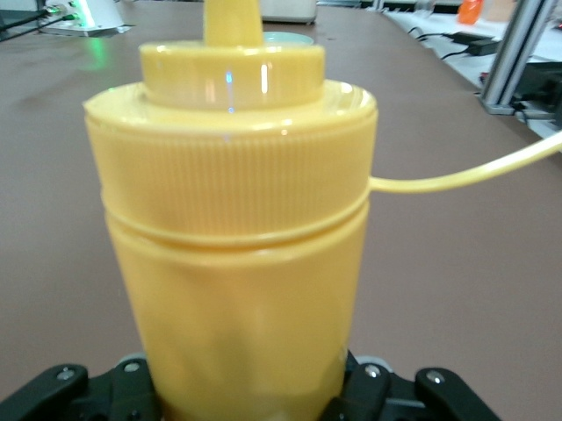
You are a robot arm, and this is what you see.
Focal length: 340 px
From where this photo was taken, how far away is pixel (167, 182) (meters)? About 0.066 m.
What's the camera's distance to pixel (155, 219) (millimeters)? That's 70 mm.
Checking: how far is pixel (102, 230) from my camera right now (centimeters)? The camera is 32.8 cm from pixel (102, 230).
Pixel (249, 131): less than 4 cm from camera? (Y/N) N
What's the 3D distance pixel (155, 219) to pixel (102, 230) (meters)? The distance is about 0.298 m.
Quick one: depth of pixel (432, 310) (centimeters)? About 26.4 cm.
